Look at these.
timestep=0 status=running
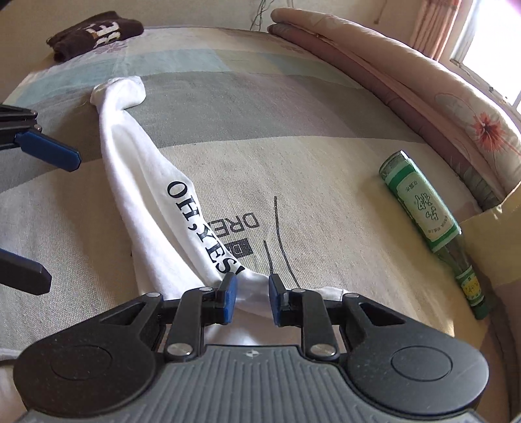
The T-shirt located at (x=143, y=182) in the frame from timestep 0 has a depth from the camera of 162 millimetres.
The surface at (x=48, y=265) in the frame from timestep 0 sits 134 millimetres from the camera.
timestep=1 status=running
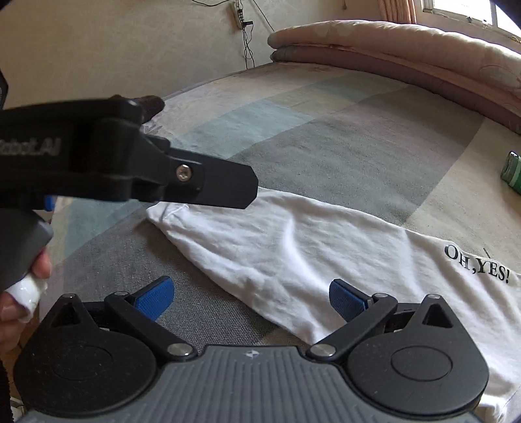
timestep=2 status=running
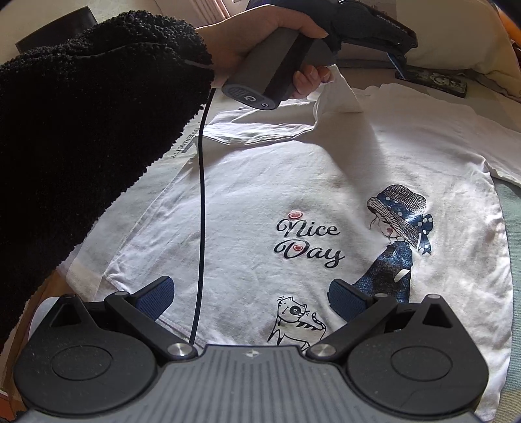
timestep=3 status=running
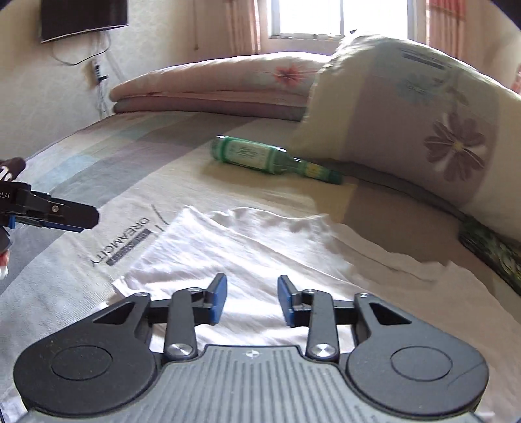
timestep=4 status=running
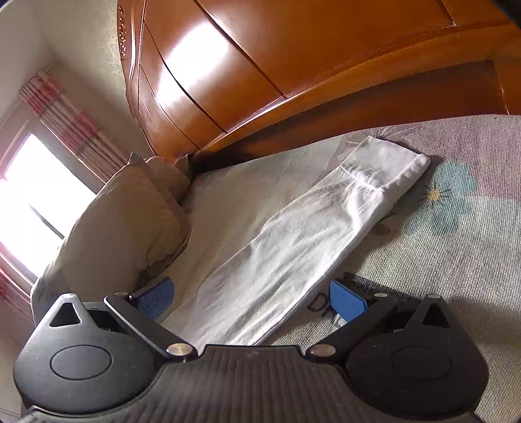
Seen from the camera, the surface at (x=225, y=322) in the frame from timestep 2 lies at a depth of 206 millimetres.
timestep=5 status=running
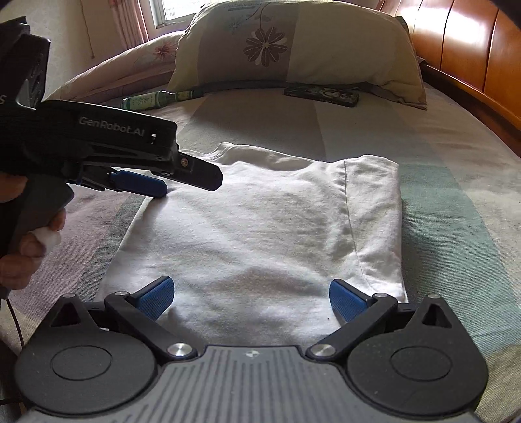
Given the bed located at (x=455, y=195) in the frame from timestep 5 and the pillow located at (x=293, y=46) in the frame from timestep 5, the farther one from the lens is the pillow.
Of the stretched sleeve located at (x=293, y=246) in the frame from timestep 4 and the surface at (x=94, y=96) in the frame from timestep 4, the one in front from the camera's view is the stretched sleeve located at (x=293, y=246) in the frame from timestep 4.
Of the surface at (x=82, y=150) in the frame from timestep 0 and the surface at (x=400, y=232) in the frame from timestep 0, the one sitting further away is the surface at (x=400, y=232) in the frame from timestep 0.
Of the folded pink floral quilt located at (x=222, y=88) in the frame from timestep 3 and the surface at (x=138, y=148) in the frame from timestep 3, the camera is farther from the folded pink floral quilt located at (x=222, y=88) in the frame from timestep 3.
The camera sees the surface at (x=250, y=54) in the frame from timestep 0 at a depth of 520 millimetres.
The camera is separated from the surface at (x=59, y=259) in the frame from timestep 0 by 140 millimetres.
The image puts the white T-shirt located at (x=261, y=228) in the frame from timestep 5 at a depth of 199 millimetres.
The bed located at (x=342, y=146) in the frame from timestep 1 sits 313 millimetres from the camera.
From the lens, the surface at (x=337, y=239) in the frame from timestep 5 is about 178 millimetres away.
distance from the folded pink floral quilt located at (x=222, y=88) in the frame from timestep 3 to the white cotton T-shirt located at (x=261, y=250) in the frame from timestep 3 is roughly 640 millimetres
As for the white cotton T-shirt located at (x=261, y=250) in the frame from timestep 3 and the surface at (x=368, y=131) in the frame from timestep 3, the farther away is the surface at (x=368, y=131) in the frame from timestep 3.
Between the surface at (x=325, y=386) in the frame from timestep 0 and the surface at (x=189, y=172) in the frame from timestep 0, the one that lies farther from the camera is the surface at (x=189, y=172) in the frame from timestep 0.
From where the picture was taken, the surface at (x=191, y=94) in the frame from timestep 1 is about 720 millimetres away.
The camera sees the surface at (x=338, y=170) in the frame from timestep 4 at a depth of 216 millimetres.
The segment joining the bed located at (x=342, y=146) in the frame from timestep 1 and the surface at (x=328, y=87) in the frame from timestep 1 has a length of 306 millimetres.
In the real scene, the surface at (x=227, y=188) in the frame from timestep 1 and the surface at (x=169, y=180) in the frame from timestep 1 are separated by 28 millimetres, point to point.
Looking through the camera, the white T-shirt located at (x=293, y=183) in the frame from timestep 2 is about 283 millimetres away.
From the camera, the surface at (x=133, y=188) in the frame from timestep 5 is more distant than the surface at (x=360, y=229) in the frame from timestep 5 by 37 millimetres.
